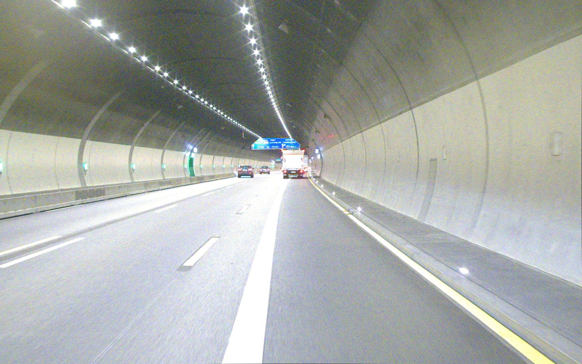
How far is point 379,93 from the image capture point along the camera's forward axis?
124 ft

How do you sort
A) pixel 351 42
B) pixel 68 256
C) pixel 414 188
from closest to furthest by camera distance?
pixel 68 256 < pixel 414 188 < pixel 351 42

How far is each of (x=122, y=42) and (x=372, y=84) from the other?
15627 mm

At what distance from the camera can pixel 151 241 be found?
19.9 m

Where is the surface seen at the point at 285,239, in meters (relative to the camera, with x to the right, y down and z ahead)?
(-0.07, 1.24, 21.18)

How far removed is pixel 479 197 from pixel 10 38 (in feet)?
77.4

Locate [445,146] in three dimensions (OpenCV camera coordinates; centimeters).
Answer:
(383, -78, 2544)

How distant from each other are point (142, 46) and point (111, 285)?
4125 centimetres

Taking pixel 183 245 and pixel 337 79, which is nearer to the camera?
pixel 183 245

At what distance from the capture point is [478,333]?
31.4ft

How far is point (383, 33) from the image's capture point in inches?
1085

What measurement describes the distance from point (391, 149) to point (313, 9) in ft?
27.1

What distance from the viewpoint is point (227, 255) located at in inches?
686

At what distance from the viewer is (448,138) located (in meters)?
24.9

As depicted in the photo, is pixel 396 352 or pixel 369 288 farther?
pixel 369 288

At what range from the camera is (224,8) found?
43483mm

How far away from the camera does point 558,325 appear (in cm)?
954

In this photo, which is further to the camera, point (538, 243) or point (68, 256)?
point (68, 256)

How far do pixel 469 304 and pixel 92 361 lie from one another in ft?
16.7

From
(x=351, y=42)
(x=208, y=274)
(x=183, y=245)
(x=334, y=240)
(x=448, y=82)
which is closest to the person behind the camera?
(x=208, y=274)

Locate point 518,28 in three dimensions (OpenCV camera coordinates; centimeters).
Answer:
(342, -223, 1550)

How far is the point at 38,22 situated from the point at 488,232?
24869mm

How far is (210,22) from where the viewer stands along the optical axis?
49.2 metres
